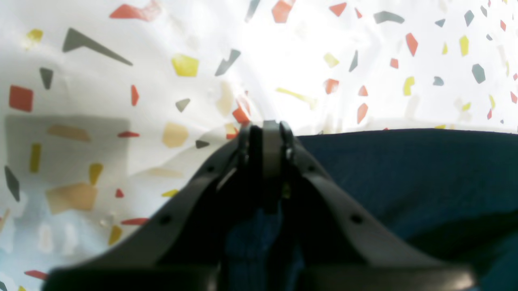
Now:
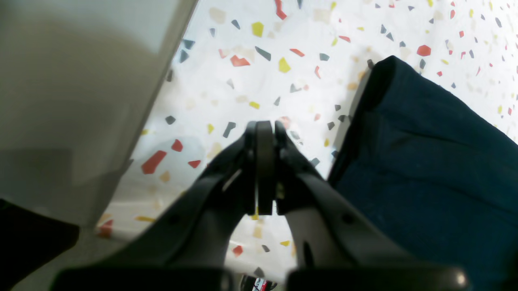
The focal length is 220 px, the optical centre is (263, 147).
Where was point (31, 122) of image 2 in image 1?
out of view
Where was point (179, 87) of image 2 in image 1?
out of view
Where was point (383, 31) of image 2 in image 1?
hidden
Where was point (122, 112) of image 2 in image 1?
out of view
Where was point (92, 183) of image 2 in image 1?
out of view
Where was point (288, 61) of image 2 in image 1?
out of view
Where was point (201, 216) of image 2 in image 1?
on the gripper
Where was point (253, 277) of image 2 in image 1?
out of view
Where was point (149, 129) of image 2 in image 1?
out of view
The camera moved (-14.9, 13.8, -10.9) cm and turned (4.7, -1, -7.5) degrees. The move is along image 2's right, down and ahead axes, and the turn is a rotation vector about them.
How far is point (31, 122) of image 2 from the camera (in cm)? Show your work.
In image 1: out of view, so can't triangulate
Estimated depth ~ 15.4 cm
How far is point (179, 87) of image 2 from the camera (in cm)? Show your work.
In image 1: out of view, so can't triangulate
Estimated depth ~ 16.7 cm
